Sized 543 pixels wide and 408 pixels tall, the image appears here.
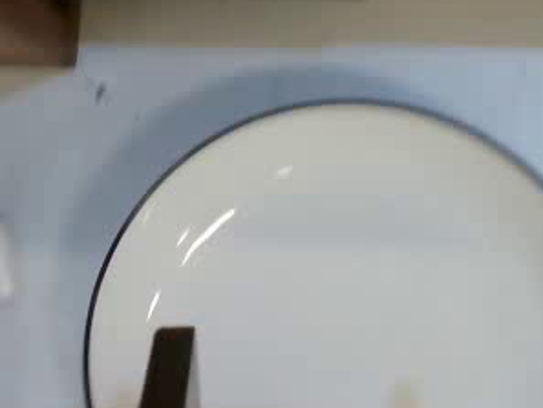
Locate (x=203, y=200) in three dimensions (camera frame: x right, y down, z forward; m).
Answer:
(-0.024, -0.001, 0.397)

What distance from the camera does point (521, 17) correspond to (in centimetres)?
41.0

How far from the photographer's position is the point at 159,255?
1.301 ft

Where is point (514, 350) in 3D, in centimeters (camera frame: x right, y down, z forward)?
(8.6, 5.2, 39.8)

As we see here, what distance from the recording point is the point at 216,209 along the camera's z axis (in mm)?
401

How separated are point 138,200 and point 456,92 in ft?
0.41

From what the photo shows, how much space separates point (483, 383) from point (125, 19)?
190 millimetres

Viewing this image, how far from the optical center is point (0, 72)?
42.4 centimetres

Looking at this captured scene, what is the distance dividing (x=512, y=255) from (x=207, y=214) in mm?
110

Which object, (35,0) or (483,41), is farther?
(483,41)

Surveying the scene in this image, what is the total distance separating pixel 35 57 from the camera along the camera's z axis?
1.311 ft

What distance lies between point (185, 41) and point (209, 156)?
5.7 cm

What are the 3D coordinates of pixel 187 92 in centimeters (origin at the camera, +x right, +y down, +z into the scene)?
(-3.2, -4.3, 41.8)

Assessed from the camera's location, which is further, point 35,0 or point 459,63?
point 459,63

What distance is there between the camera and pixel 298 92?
16.33 inches

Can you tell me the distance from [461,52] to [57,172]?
0.16 metres

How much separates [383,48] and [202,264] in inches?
4.14

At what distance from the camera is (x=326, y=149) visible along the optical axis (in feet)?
1.31

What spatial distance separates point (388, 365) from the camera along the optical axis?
0.40 m

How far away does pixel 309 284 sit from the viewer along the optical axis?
16.00 inches
